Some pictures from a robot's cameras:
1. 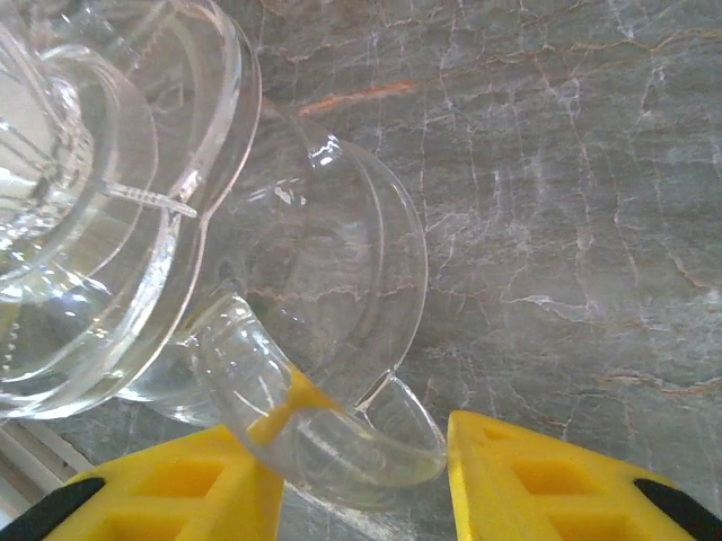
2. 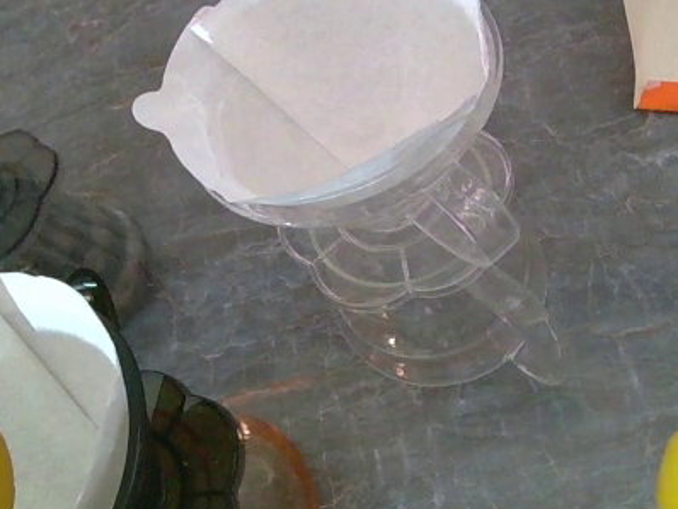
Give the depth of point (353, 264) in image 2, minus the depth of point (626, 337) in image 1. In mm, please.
140
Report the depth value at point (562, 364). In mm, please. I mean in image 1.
128
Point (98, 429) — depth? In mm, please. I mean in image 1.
190
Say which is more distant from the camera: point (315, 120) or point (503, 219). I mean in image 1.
point (315, 120)
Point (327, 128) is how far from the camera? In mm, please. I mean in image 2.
252
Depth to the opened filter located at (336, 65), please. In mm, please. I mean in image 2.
239
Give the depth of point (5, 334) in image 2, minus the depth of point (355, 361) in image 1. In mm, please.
68
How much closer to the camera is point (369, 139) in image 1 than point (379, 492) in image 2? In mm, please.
145
